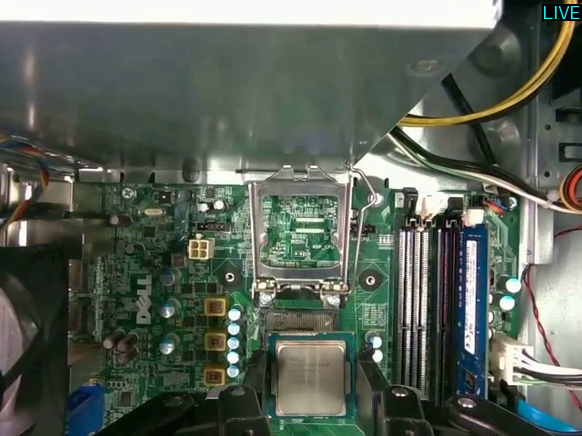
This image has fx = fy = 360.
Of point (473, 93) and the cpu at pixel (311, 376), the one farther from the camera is point (473, 93).
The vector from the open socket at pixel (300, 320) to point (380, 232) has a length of 0.063 m.
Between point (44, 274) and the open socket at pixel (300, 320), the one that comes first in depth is point (44, 274).
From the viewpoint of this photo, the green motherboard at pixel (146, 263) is 0.193 m away.
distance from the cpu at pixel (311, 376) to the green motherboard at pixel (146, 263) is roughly 0.105 m
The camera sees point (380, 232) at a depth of 0.192 m.
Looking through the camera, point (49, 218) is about 0.163 m away.
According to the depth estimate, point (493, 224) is 0.192 m from the camera.
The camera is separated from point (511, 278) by 0.185 m.
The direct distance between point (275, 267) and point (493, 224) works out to 0.119 m.
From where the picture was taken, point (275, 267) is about 0.190 m away.
